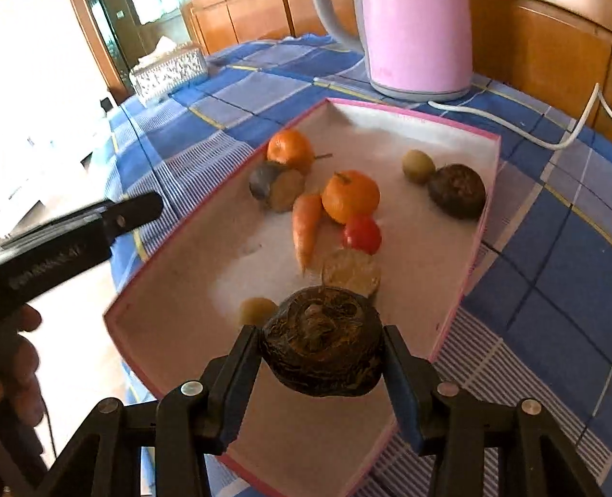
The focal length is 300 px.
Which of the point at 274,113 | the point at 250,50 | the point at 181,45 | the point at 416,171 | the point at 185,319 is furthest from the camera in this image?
the point at 250,50

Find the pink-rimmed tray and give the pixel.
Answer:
(470, 248)

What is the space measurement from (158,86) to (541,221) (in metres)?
0.704

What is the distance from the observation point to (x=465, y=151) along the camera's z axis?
0.232 meters

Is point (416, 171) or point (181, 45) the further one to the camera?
point (181, 45)

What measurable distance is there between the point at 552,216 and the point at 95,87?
267.7cm

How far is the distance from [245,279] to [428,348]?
0.416ft

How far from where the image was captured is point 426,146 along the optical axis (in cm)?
25.2

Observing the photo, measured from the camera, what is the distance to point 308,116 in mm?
284

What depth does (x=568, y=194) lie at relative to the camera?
193 mm

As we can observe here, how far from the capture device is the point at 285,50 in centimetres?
58.1

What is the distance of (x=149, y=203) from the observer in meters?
0.155

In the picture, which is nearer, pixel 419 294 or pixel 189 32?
pixel 419 294

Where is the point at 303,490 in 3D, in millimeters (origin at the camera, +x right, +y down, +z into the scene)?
(-3, 122, 113)

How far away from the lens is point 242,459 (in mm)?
116

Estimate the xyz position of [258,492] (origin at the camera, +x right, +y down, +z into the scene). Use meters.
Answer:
(-0.028, 0.133, 0.120)

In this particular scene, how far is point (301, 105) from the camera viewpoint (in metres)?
0.363

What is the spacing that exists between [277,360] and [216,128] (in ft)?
1.194
